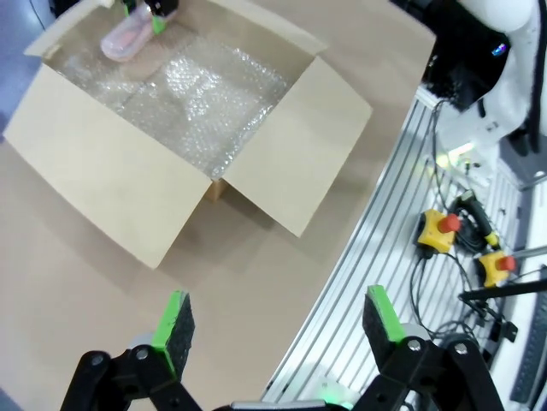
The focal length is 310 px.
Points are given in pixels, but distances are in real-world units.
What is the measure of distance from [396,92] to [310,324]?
503 mm

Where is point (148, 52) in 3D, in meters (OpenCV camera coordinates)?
(-0.227, -0.286, 0.483)

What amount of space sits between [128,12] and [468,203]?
0.852 meters

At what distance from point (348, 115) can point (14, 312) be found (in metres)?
0.595

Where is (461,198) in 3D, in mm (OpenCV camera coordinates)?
(484, -31, 697)

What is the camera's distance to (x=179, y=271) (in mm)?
413

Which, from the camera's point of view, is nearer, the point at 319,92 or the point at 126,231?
the point at 126,231

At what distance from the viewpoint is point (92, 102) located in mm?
342

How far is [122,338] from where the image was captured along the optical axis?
14.62 inches

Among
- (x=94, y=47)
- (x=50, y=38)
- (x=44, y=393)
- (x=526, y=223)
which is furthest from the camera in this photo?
(x=526, y=223)

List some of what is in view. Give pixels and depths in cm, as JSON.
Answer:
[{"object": "tan bench", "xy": [77, 283], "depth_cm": 37.5}]

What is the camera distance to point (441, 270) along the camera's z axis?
26.24 inches

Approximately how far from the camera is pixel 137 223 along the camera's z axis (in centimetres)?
34.3

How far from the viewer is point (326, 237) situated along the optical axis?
1.539 ft

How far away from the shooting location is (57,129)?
0.339 metres

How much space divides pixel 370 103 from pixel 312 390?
0.570 metres

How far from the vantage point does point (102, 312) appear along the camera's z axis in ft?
1.226

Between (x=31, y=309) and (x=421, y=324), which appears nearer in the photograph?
(x=31, y=309)
